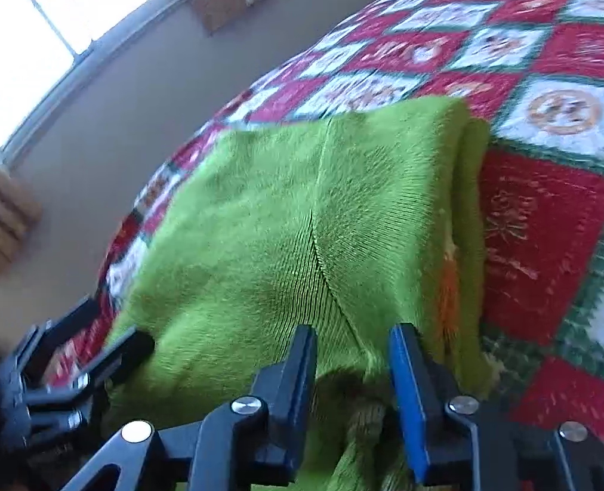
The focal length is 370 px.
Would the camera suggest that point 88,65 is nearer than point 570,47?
No

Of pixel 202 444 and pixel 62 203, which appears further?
pixel 62 203

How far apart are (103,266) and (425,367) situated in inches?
17.07

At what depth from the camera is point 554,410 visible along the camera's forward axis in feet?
0.299

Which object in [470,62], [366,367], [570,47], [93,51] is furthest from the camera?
[93,51]

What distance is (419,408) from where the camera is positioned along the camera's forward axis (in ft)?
0.238

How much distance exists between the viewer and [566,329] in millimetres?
105

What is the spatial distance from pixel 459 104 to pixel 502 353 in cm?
12.3

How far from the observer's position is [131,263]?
381 millimetres

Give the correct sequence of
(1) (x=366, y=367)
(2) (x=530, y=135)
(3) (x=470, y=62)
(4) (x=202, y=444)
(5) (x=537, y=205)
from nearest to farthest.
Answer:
(4) (x=202, y=444) < (1) (x=366, y=367) < (5) (x=537, y=205) < (2) (x=530, y=135) < (3) (x=470, y=62)

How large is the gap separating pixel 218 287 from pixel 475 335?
11.6 centimetres

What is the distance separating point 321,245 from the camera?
0.149 metres

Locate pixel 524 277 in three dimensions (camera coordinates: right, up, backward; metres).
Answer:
(0.088, -0.013, -0.127)

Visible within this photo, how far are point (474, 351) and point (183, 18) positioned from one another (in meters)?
1.394

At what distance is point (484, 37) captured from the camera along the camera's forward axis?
0.902ft

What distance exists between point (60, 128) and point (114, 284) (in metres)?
0.989

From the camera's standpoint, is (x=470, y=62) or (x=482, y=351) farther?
(x=470, y=62)

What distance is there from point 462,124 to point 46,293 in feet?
4.505

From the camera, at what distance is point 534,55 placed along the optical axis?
0.216 metres

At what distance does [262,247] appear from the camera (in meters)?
0.172

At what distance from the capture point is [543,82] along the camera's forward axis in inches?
7.58

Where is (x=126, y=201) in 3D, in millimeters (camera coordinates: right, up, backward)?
(-626, 150, -1191)

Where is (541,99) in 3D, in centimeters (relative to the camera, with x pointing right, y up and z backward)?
(14.9, 9.4, -18.3)
